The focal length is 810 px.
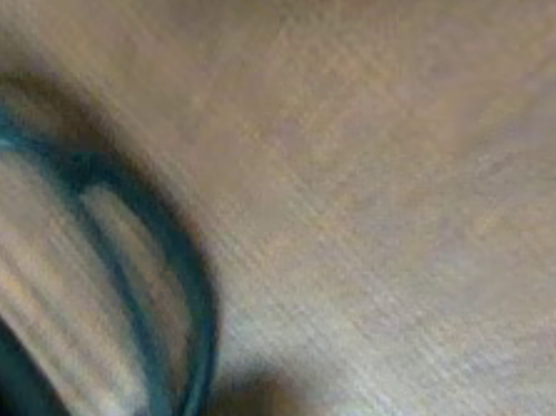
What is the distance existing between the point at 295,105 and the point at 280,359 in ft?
0.158

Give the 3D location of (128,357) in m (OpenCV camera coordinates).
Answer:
(-0.030, 0.029, 0.157)

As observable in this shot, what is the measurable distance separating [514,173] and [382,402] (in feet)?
0.158

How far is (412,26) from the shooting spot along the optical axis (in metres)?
0.147

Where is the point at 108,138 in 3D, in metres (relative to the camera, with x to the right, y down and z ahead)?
(-0.032, -0.013, 0.150)

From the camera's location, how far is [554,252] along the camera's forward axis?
154mm

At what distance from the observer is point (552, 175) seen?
15.2 centimetres

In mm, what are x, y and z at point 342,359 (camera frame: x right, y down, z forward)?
(11, 28, 157)

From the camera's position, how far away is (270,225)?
15.3 cm

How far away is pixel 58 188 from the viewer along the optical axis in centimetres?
15.1

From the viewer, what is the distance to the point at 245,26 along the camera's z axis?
14.7cm

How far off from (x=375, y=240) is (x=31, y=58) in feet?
0.236

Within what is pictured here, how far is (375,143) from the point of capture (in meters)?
0.151

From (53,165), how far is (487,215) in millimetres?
79

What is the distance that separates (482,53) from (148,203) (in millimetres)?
64

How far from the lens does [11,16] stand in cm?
14.6

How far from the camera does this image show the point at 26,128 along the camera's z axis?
0.149 metres

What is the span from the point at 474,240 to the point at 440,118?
0.023 m
